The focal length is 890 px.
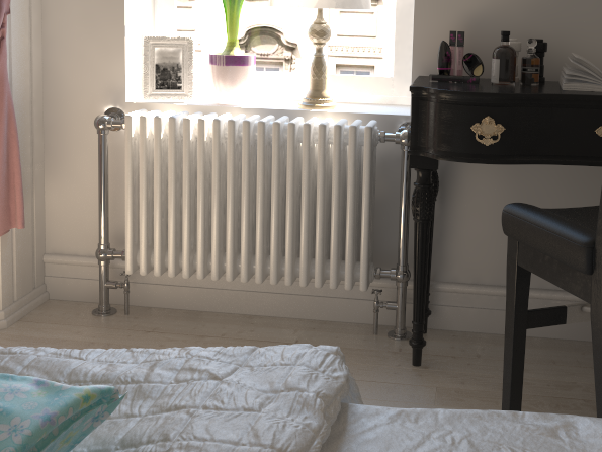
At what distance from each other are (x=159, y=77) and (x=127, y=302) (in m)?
0.75

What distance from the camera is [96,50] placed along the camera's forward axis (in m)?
2.96

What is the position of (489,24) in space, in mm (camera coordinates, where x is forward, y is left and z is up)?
(2685, -582, 618)

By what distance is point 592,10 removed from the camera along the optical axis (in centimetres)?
261

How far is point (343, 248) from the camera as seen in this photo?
2.91m

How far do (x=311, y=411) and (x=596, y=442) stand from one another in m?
0.39

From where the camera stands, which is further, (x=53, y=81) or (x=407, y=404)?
(x=53, y=81)

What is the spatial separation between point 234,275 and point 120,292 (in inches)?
18.6

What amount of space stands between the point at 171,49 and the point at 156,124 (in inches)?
13.0

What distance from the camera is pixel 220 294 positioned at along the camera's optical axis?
10.1 feet

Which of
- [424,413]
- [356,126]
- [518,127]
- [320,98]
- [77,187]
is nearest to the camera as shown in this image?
[424,413]

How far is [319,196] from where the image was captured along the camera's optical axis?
2.76m

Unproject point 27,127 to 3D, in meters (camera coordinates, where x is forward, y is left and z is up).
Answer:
(2.96, 0.89, 0.32)

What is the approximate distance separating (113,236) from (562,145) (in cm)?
155

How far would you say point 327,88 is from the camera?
3.08 meters

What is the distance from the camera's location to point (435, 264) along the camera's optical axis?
291 centimetres

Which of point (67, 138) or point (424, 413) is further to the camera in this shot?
point (67, 138)

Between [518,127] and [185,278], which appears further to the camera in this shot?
[185,278]

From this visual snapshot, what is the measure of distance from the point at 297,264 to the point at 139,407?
5.48 feet

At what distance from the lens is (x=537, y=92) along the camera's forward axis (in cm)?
234

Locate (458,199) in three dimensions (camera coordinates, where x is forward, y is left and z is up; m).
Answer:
(2.84, -0.50, 0.08)

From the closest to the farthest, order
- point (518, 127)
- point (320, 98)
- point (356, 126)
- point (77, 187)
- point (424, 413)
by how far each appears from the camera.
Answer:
point (424, 413) → point (518, 127) → point (356, 126) → point (320, 98) → point (77, 187)

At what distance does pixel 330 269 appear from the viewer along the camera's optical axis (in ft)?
9.23
